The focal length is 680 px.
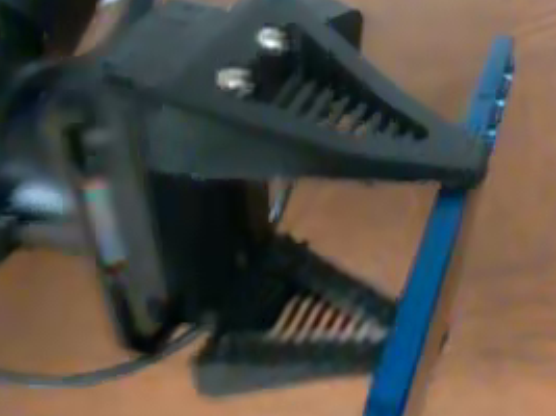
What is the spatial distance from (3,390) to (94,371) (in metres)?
0.156

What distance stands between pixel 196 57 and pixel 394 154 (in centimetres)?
5.2

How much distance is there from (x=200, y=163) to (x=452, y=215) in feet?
0.200

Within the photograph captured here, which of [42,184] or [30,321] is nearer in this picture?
[42,184]

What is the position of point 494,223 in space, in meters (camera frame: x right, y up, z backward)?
(0.113, -0.008, -0.339)

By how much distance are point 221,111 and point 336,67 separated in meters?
0.040

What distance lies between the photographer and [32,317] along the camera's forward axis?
2.207 ft

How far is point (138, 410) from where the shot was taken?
502 mm

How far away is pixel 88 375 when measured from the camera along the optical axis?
55.9 cm

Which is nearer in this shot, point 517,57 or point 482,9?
point 517,57

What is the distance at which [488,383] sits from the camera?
31.0cm

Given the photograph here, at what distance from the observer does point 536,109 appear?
0.345 meters

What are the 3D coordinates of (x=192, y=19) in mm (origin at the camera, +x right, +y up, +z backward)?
(-21, 49, -184)

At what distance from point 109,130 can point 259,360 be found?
91mm

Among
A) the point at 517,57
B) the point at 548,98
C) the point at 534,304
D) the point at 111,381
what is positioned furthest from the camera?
the point at 111,381

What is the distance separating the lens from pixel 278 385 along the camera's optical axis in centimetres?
22.0

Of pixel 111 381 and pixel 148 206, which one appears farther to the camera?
pixel 111 381

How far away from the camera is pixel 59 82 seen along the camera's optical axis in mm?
176

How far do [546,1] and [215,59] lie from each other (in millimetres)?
271

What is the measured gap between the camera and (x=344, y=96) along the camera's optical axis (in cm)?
18.0

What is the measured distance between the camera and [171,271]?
19.8 cm

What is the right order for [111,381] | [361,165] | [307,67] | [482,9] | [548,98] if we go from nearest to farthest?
[361,165], [307,67], [548,98], [482,9], [111,381]

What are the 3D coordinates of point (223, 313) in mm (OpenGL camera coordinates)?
(-17, -36, -234)
